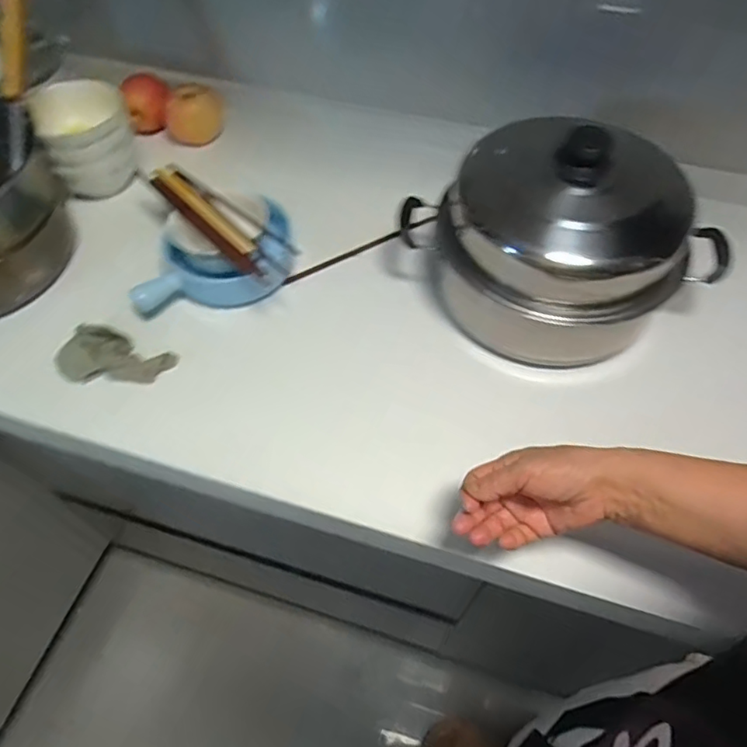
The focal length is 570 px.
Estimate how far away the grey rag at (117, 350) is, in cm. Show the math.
Endpoints: (55, 356), (178, 357)
Actual span ≈ 13.6 cm
Span in pixels = √((178 − 55)² + (357 − 356)²) = 123 px
Depth = focal length × actual span ÷ span in pixels = 570 × 13.6 ÷ 123 = 63.0 cm
